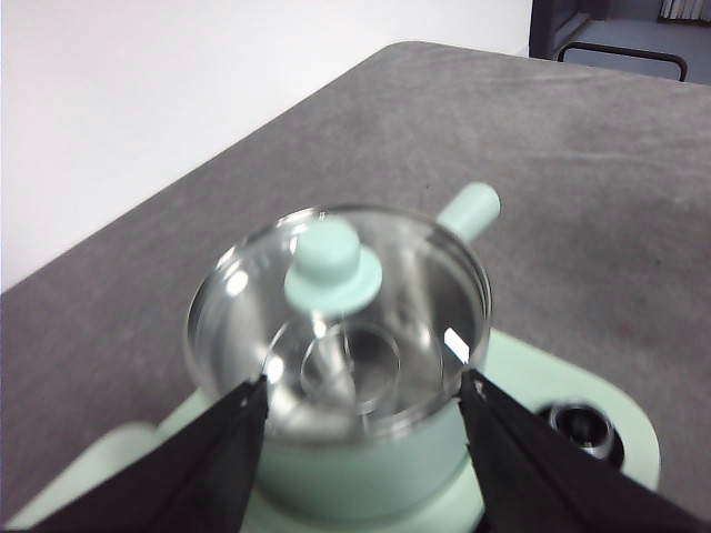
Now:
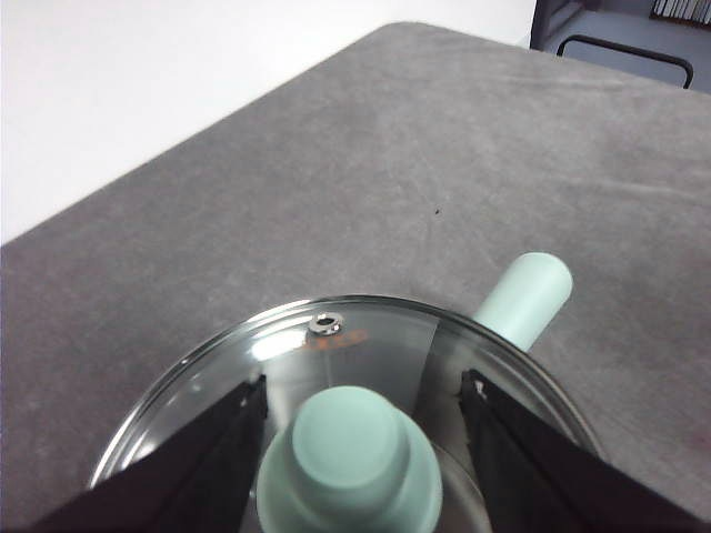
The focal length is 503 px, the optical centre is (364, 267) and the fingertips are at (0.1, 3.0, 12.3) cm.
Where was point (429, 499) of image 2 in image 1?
[374, 279]
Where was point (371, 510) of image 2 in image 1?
[341, 276]
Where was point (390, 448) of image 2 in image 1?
[351, 250]
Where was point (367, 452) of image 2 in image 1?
[338, 251]
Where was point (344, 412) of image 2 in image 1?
[326, 236]
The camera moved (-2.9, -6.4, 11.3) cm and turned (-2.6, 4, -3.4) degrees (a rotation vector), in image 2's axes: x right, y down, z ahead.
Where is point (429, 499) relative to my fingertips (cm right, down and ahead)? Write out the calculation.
Same point in image 1: (374, 279)
Lens distortion: small
Corrected for the turn = (374, 279) rotated by (2.6, -4, 3.4) degrees = (339, 256)
Parallax in y = 256 - 499 = -243 px
Pixels from centre = 256 - 267 = -11 px
Depth = (focal length · move down - pixels from centre · move ahead) / parallax = (503 · (-6.4) - (-11) · 11.3) / (-243) = (-3219.2 - (-124.3)) / (-243) = -3094.9 / (-243) = 12.7 cm
Right of the camera = (x - centre x) · depth / focal length = (429 - 364) · 12.7 / 503 = 1.6 cm
Down from the camera = (y - centre y) · depth / focal length = (499 - 267) · 12.7 / 503 = 5.9 cm
Offset = (right, down, depth) - fingertips = (1.6, 5.9, 12.7) - (0.1, 3.0, 12.3) = (1.5, 2.9, 0.4) cm
Between the fingers? no
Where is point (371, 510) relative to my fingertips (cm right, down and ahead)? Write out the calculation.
Same point in image 1: (341, 276)
Lens distortion: small
Corrected for the turn = (341, 276) rotated by (2.6, -4, 3.4) degrees = (306, 251)
Parallax in y = 251 - 510 = -259 px
Pixels from centre = 251 - 267 = -16 px
Depth = (focal length · move down - pixels from centre · move ahead) / parallax = (503 · (-6.4) - (-16) · 11.3) / (-259) = (-3219.2 - (-180.8)) / (-259) = -3038.4 / (-259) = 11.7 cm
Right of the camera = (x - centre x) · depth / focal length = (371 - 364) · 11.7 / 503 = 0.2 cm
Down from the camera = (y - centre y) · depth / focal length = (510 - 267) · 11.7 / 503 = 5.7 cm
Offset = (right, down, depth) - fingertips = (0.2, 5.7, 11.7) - (0.1, 3.0, 12.3) = (0.1, 2.7, -0.6) cm
Between the fingers? no
